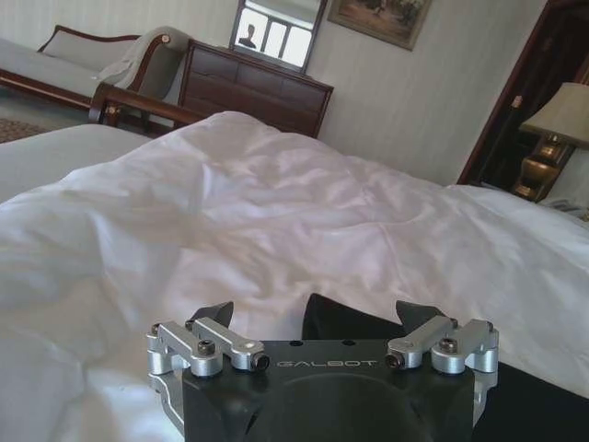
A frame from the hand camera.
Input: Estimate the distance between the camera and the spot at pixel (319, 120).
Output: 2.96 m
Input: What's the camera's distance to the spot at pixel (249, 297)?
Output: 0.37 m
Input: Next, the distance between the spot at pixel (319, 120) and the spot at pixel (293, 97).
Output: 0.28 m
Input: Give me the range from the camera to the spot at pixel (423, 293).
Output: 0.49 m
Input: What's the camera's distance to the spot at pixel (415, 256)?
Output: 0.61 m
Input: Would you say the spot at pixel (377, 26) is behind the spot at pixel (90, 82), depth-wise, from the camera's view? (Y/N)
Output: Y
